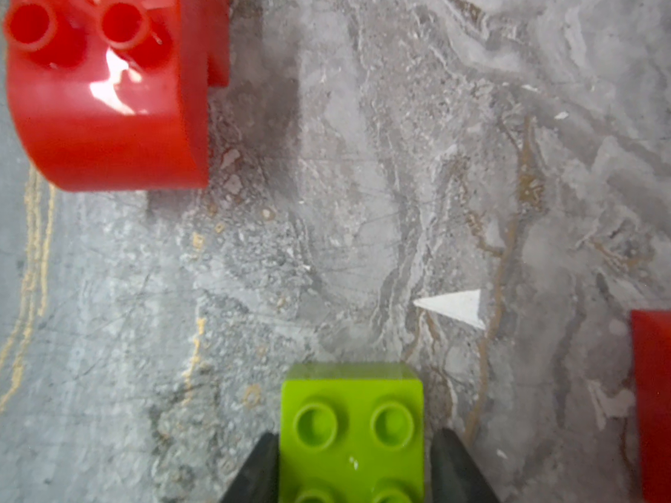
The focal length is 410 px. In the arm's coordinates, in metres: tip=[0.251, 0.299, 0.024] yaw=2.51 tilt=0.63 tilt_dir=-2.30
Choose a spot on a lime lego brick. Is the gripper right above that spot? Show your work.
Lime lego brick: pixel (352, 454)
Where the gripper would land: (364, 456)
Error right in the picture ≈ -0.002 m
Error up in the picture ≈ 0.003 m
Picture right, in the arm's axes = (cos(yaw), sin(yaw)) = (cos(2.51), sin(2.51)) = (-0.807, 0.590)
Picture up, in the arm's axes = (-sin(yaw), cos(yaw)) = (-0.590, -0.807)
Move = error right × picture right + error up × picture up = -0.002 × (-0.807, 0.590) + 0.003 × (-0.590, -0.807) = (0.000, -0.004) m
Goal = tip + move = (0.251, 0.299) + (0.000, -0.004) = (0.251, 0.295) m
Length of the move = √(0.000² + (-0.004)²) = 0.004 m
Lined up (within 0.02 m)? 0.004 < 0.02, so yes
